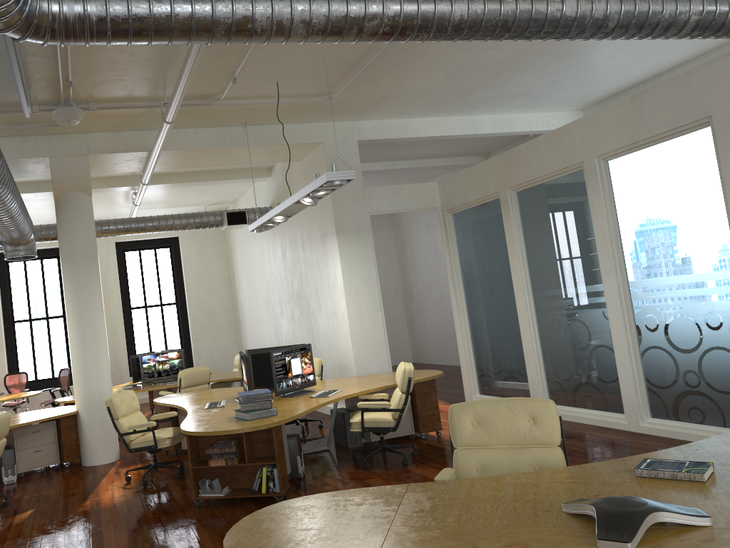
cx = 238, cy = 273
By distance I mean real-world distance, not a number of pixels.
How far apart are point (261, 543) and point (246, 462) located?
10.4 feet

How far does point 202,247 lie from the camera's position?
15.9 meters

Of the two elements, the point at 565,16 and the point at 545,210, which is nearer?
the point at 565,16

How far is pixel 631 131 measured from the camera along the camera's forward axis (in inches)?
249

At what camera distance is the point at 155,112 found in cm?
808

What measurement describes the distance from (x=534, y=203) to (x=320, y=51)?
132 inches

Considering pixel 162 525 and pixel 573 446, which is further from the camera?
pixel 573 446

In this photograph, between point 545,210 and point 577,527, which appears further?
point 545,210

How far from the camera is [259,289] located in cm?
1351

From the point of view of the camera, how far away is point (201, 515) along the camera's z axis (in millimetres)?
5622

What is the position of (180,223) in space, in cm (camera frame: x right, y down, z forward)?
(-106, -92, 1158)

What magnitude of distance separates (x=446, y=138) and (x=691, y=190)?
4.47 meters

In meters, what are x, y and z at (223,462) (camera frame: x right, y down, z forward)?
(-0.14, 1.72, 5.79)

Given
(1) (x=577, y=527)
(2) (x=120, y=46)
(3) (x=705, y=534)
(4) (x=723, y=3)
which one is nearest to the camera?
(3) (x=705, y=534)

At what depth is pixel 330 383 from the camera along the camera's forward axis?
8047 millimetres

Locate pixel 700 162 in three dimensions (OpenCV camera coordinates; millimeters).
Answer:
(4208, -1017, 5762)

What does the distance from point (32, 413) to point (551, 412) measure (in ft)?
23.5

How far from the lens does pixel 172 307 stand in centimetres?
2370

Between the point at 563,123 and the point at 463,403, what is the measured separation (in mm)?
8340

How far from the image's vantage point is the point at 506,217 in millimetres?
8288

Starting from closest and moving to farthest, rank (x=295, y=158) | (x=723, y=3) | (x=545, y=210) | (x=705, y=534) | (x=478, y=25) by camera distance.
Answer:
(x=705, y=534)
(x=478, y=25)
(x=723, y=3)
(x=545, y=210)
(x=295, y=158)

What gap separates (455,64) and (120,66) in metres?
4.06

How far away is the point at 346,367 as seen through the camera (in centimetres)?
939
